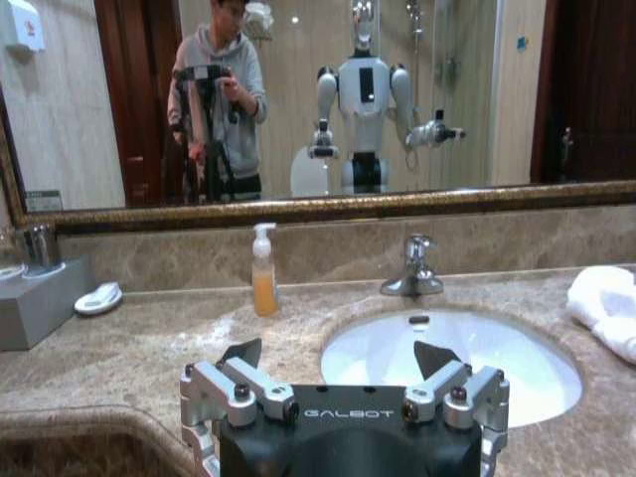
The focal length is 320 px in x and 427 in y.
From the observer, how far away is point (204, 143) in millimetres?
1439

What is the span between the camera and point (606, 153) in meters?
1.321

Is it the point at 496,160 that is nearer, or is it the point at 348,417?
the point at 348,417

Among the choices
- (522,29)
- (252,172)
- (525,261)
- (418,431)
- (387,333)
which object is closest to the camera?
(418,431)

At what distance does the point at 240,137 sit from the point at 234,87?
0.166 m

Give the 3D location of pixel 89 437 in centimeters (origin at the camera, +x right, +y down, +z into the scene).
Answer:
(-31.9, 20.2, 43.5)

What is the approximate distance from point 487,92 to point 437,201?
174.8 cm

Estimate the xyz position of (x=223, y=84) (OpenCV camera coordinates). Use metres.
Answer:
(-0.420, -0.508, 1.361)

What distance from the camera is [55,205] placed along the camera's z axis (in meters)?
0.693

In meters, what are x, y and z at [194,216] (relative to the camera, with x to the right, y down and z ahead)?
(-0.275, -0.043, 0.690)

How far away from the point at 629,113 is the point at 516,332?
3.966ft

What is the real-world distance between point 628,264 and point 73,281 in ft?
3.899

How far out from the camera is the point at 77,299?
664 millimetres

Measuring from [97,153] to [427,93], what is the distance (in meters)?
2.221

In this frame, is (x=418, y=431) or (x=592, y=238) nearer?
(x=418, y=431)

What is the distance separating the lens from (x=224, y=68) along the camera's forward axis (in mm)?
1390

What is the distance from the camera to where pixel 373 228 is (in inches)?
27.28

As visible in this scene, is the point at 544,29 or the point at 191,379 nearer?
the point at 191,379

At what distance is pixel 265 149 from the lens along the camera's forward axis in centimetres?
261.6

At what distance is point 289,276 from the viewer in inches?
28.11

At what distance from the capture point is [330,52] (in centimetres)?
252.1

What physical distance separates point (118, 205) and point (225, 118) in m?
0.528

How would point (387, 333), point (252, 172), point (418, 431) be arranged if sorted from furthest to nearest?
1. point (252, 172)
2. point (387, 333)
3. point (418, 431)
